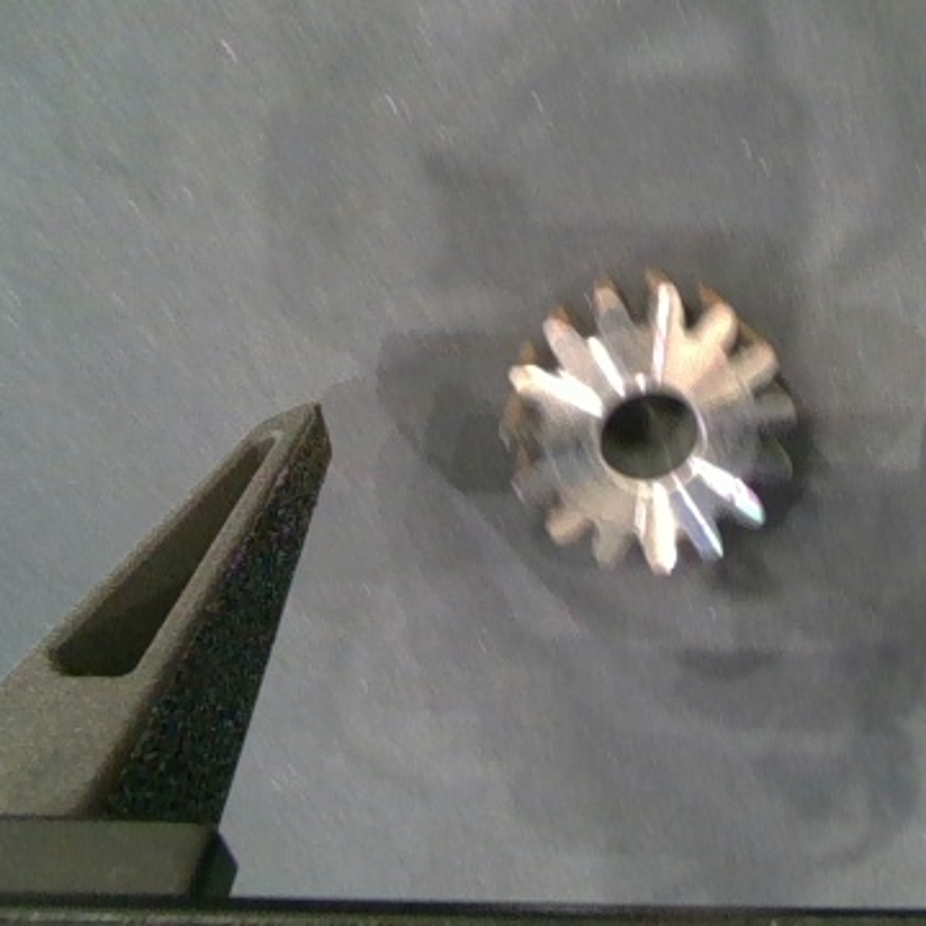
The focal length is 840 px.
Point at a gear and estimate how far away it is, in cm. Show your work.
Pixel: (641, 423)
Edges: (549, 526), (744, 332)
Apparent size = √((744 - 549)² + (526 - 332)²) = 275 px
True size ≈ 4.2 cm
Depth = focal length · true size / apparent size = 840 · 4.2 / 275 = 12.8 cm
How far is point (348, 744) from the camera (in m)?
0.171
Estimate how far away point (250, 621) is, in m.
0.097
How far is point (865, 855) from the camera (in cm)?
18.1
